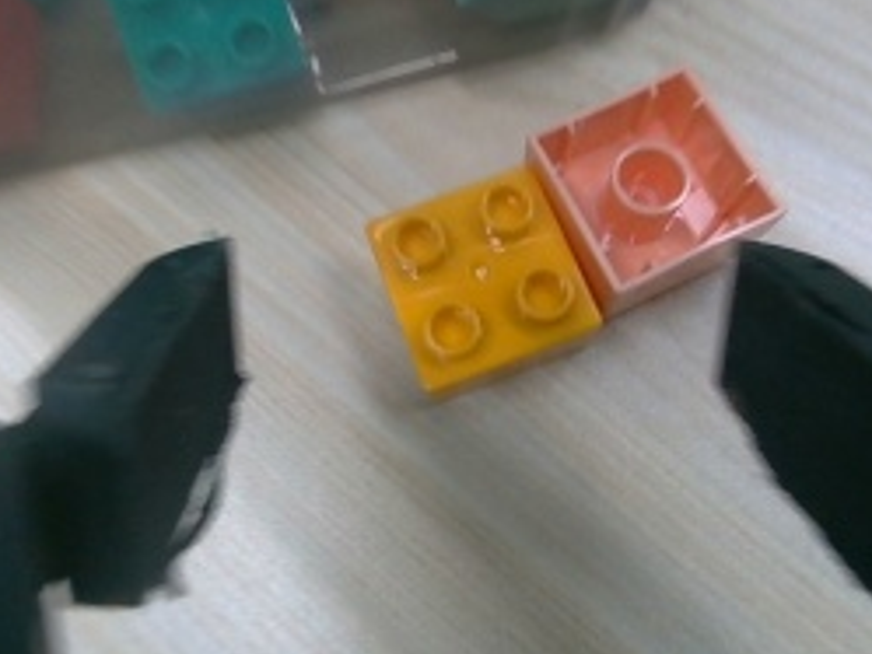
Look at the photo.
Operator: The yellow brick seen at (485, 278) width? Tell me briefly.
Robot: Probably around 3.1cm.
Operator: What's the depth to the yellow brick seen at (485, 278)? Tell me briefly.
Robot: Approximately 12.9cm.
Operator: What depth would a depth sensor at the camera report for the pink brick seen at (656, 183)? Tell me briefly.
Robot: The depth is 13.2cm.
